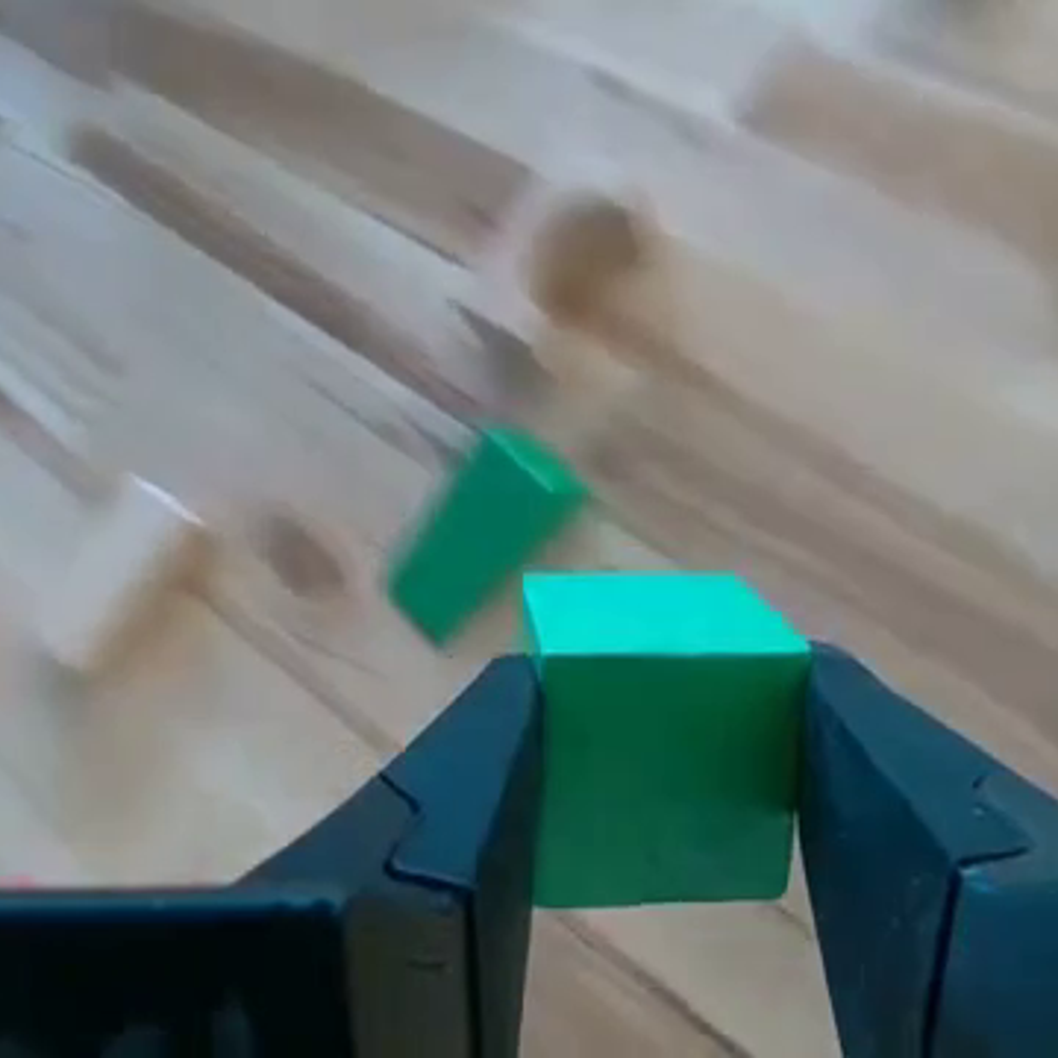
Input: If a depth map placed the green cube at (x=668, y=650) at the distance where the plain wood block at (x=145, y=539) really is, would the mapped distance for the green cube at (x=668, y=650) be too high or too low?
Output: too high
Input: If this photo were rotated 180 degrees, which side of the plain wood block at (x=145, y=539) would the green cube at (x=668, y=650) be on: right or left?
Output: left
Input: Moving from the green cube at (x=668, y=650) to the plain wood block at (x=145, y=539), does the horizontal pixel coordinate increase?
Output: no
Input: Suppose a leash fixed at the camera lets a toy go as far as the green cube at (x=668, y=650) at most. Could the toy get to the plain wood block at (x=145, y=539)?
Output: no
